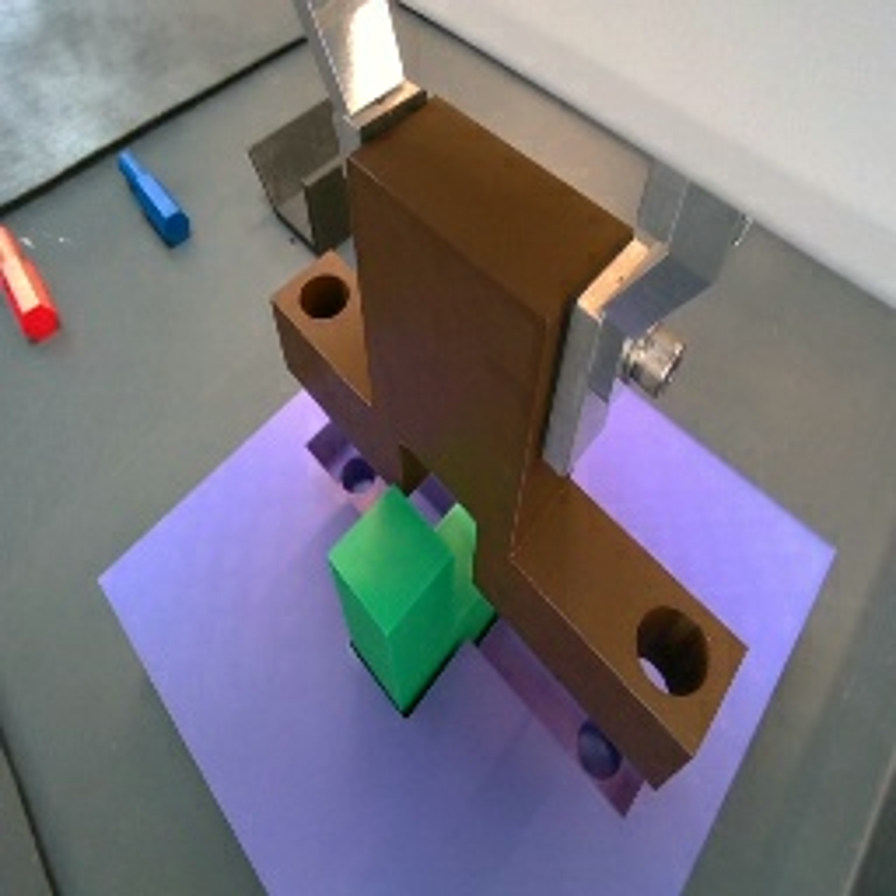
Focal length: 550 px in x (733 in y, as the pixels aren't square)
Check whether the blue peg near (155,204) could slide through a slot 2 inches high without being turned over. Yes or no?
yes
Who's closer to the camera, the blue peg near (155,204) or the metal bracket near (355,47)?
metal bracket
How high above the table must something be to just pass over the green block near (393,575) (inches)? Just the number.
4.2
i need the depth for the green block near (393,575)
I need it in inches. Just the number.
7.0
